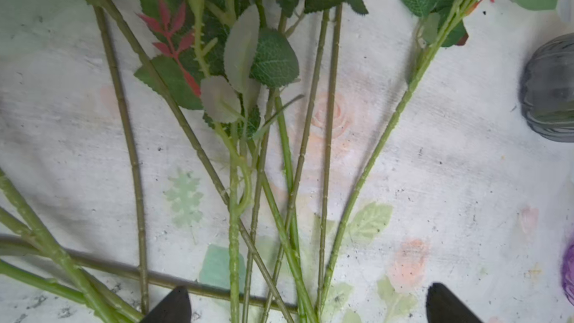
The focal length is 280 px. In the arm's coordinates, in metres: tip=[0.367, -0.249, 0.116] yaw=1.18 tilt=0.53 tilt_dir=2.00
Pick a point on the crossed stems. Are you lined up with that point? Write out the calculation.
Crossed stems: pixel (233, 226)
Going straight down, the gripper lands at: (256, 211)
Error right in the picture ≈ -0.017 m
Error up in the picture ≈ -0.001 m
Picture right, in the arm's axes = (cos(yaw), sin(yaw)) = (cos(1.18), sin(1.18)) = (0.381, 0.925)
Picture up, in the arm's axes = (-sin(yaw), cos(yaw)) = (-0.925, 0.381)
Move = error right * picture right + error up * picture up = -0.017 * (0.381, 0.925) + (-0.001) * (-0.925, 0.381) = (-0.006, -0.016) m
New position = tip + move = (0.367, -0.249) + (-0.006, -0.016) = (0.361, -0.265) m
Distance to move = sqrt((-0.006)^2 + (-0.016)^2) = 0.017 m
Lined up (within 0.02 m)? 0.017 < 0.02, so yes
